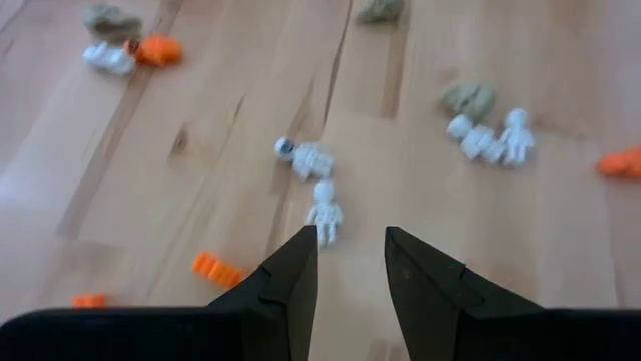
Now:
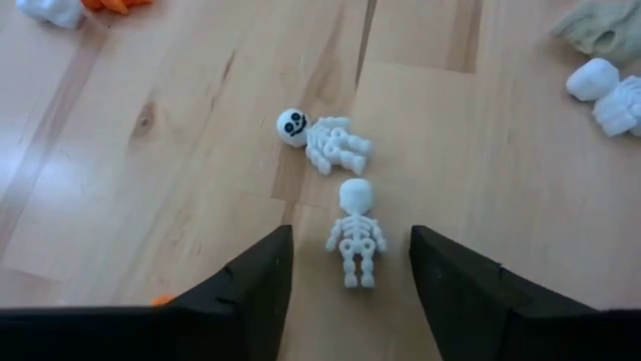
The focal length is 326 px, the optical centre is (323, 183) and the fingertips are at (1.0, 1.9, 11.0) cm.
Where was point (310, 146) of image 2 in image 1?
[297, 161]
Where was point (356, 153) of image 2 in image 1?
[324, 165]
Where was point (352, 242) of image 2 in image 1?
[322, 217]
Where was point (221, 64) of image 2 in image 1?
[234, 105]
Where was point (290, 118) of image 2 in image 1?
[284, 143]
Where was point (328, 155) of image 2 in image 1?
[307, 167]
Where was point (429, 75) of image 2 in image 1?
[370, 121]
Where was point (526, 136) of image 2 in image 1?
[424, 159]
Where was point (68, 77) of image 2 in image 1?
[119, 111]
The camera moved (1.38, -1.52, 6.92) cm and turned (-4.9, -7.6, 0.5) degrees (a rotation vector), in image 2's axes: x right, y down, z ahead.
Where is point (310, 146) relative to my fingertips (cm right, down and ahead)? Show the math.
Match in image 1: (297, 161)
Lens distortion: small
Corrected for the turn = (297, 161) rotated by (4.9, 7.6, -0.5) degrees = (340, 133)
Shift in x = 340 - 310 = 30 px
Pixels from centre = 340 - 323 = 17 px
Depth = (focal length × move right - pixels from centre × move ahead) / shift = (326 × 1.38 - 17 × 6.92) / 30 = (449.88 - 117.64) / 30 = 332.24 / 30 = 11.1 cm
Right of the camera = (x - centre x) × depth / focal length = (310 - 323) × 11.1 / 326 = -0.4 cm
Down from the camera = (y - centre y) × depth / focal length = (146 - 183) × 11.1 / 326 = -1.3 cm
From the fingertips = (right, down, depth) - fingertips = (-0.4, -1.3, 11.1) - (1.0, 1.9, 11.0) = (-1.4, -3.2, 0.1) cm
Between the fingers? no
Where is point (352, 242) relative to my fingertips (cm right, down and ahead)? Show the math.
Match in image 1: (322, 217)
Lens distortion: small
Corrected for the turn = (322, 217) rotated by (4.9, 7.6, -0.5) degrees = (366, 189)
Shift in y = 189 - 242 = -53 px
Pixels from centre = 189 - 183 = 6 px
Depth = (focal length × move down - pixels from centre × move ahead) / shift = (326 × (-1.52) - 6 × 6.92) / (-53) = (-495.52 - 41.52) / (-53) = -537.04 / (-53) = 10.1 cm
Right of the camera = (x - centre x) × depth / focal length = (352 - 323) × 10.1 / 326 = 0.9 cm
Down from the camera = (y - centre y) × depth / focal length = (242 - 183) × 10.1 / 326 = 1.8 cm
From the fingertips = (right, down, depth) - fingertips = (0.9, 1.8, 10.1) - (1.0, 1.9, 11.0) = (-0.1, -0.1, -0.9) cm
Between the fingers? yes
